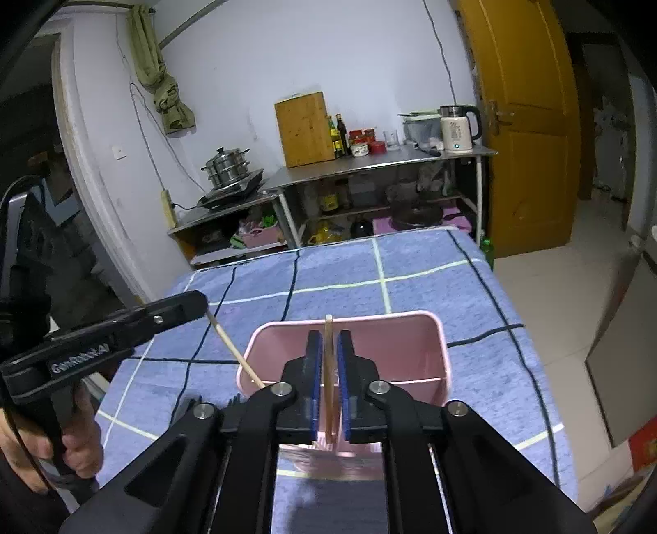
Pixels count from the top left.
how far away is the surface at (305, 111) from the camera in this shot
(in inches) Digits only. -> 49.2
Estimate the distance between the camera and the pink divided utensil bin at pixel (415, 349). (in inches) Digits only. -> 7.5
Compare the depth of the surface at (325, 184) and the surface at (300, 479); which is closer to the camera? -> surface at (300, 479)
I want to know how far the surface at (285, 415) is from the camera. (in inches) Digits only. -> 2.7
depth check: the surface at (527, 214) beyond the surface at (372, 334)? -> Yes.
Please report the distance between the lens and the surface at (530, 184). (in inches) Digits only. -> 40.9
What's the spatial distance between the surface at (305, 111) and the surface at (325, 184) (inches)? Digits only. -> 18.7
